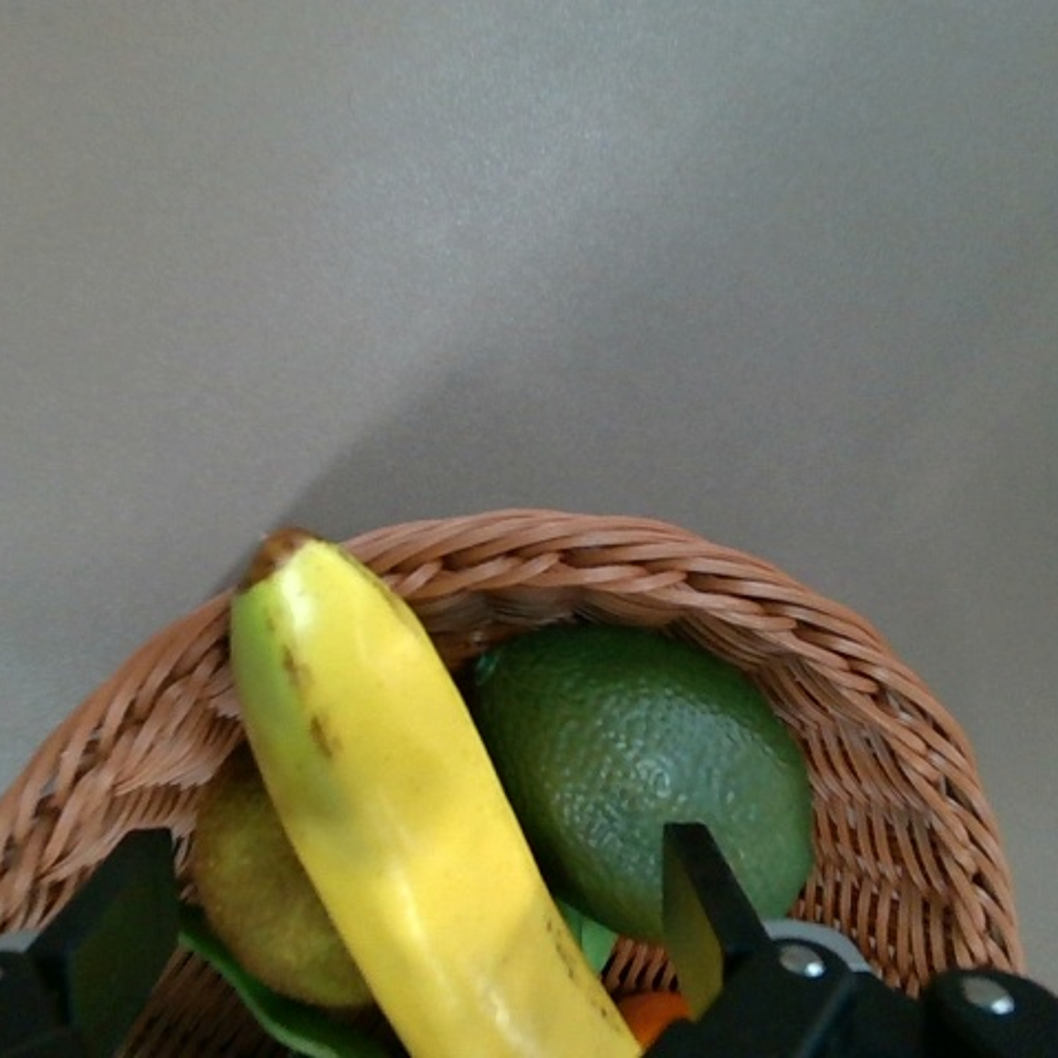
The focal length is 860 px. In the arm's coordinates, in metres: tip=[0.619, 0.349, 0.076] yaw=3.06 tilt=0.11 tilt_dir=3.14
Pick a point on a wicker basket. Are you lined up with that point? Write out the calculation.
Wicker basket: pixel (913, 882)
Where the gripper would land: (418, 842)
Error right in the image ≈ 0.121 m
Error up in the image ≈ -0.030 m
Image right, in the arm's axes = (cos(yaw), sin(yaw)) = (cos(3.06), sin(3.06)) = (-0.997, 0.082)
Image up, in the arm's axes = (-sin(yaw), cos(yaw)) = (-0.082, -0.997)
Move = error right × image right + error up × image up = 0.121 × (-0.997, 0.082) + (-0.030) × (-0.082, -0.997) = (-0.118, 0.040) m
New position = tip + move = (0.619, 0.349) + (-0.118, 0.040) = (0.501, 0.389) m
Length of the move = √((-0.118)² + 0.040²) = 0.125 m
Lined up (within 0.02 m)? 0.125 ≥ 0.02, so no
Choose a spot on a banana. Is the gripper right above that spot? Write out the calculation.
Banana: pixel (369, 750)
Where the gripper would land: (418, 842)
Error right in the image ≈ -0.008 m
Error up in the image ≈ 0.027 m
Image right, in the arm's axes = (cos(yaw), sin(yaw)) = (cos(3.06), sin(3.06)) = (-0.997, 0.082)
Image up, in the arm's axes = (-sin(yaw), cos(yaw)) = (-0.082, -0.997)
Move = error right × image right + error up × image up = -0.008 × (-0.997, 0.082) + 0.027 × (-0.082, -0.997) = (0.006, -0.028) m
New position = tip + move = (0.619, 0.349) + (0.006, -0.028) = (0.625, 0.321) m
Length of the move = √(0.006² + (-0.028)²) = 0.029 m
Lined up (within 0.02 m)? 0.029 ≥ 0.02, so no
